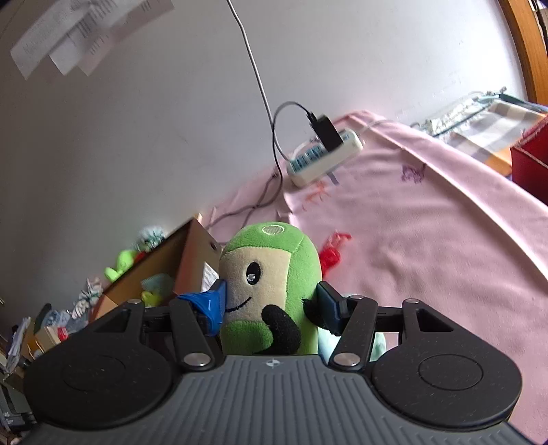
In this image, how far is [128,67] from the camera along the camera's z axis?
53.2cm

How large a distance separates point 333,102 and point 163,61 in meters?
0.494

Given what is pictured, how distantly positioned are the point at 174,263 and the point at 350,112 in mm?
619

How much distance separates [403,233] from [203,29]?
67.4 centimetres

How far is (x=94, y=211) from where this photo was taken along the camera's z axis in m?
0.725

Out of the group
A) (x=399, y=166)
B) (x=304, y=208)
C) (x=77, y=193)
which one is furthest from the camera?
(x=77, y=193)

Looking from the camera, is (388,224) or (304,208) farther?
(304,208)

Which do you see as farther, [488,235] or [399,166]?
[399,166]

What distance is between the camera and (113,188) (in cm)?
69.9

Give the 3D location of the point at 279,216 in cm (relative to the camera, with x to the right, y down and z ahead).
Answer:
(1.1, -1.2, 49.3)

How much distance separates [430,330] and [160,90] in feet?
2.463

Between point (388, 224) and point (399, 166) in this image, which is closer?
point (388, 224)

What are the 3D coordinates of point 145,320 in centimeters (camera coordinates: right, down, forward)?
(-4.6, 3.5, 7.7)

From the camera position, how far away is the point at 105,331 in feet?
0.207

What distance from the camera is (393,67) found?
2.020ft

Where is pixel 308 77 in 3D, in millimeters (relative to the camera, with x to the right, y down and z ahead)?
(93, -400, 621)

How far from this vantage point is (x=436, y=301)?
7.87 inches

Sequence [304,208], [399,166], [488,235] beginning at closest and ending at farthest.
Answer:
[488,235] → [399,166] → [304,208]

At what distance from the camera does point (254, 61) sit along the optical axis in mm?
583

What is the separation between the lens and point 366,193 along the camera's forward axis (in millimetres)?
389

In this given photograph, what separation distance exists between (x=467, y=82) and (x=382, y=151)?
0.669m

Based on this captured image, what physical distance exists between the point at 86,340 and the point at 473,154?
60.5 cm

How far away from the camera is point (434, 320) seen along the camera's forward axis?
6.8 centimetres
